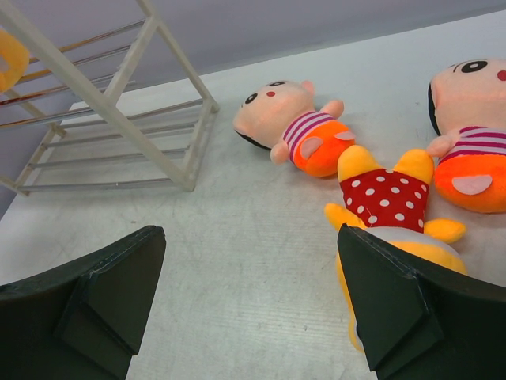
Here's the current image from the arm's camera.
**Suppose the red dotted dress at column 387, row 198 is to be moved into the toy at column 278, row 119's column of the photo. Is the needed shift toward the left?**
Yes.

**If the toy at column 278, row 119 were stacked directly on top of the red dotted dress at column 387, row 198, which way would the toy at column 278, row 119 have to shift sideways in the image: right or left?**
Right.

